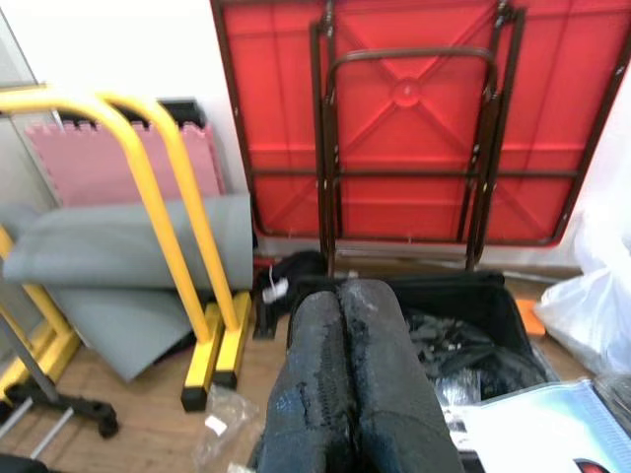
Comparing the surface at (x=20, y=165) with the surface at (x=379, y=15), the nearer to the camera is the surface at (x=379, y=15).
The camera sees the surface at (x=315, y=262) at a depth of 121 cm.
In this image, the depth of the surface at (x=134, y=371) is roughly 98 cm.
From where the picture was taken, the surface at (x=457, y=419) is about 74 cm away.
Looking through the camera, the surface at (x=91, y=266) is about 94 cm away.
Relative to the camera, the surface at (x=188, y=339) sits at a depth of 113 cm.
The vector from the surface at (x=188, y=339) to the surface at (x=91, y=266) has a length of 34 cm.
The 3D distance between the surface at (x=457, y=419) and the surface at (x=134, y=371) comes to 75 cm.
